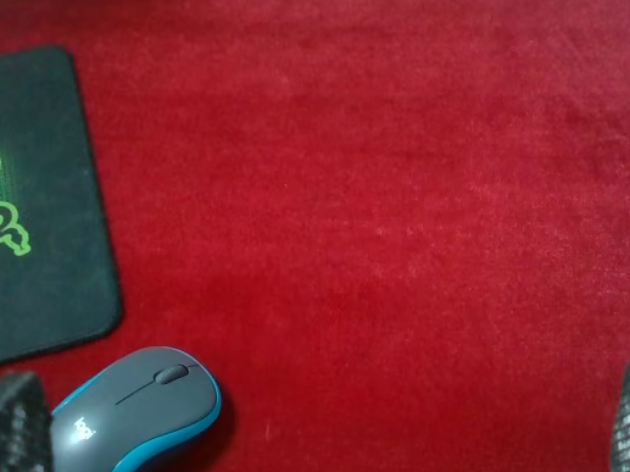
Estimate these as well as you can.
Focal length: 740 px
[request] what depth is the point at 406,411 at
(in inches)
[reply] 15.2 inches
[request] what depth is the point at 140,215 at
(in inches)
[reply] 18.6 inches
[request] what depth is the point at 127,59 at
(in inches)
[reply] 22.5 inches
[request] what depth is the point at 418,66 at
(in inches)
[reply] 22.0 inches
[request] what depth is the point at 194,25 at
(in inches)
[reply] 23.5 inches
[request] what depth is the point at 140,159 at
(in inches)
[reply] 19.8 inches
